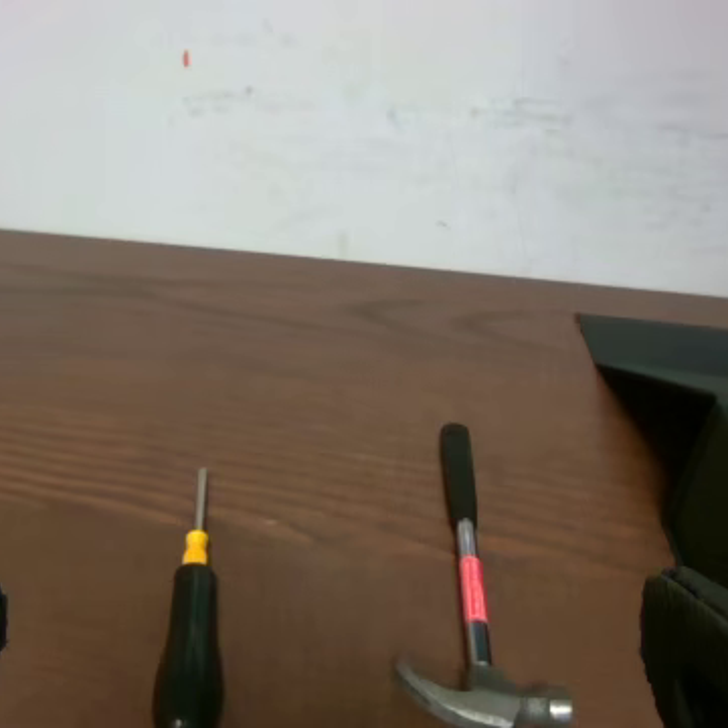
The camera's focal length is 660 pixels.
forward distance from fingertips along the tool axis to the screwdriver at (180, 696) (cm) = 9
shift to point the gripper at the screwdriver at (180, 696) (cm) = 5 to the left, then 14 down
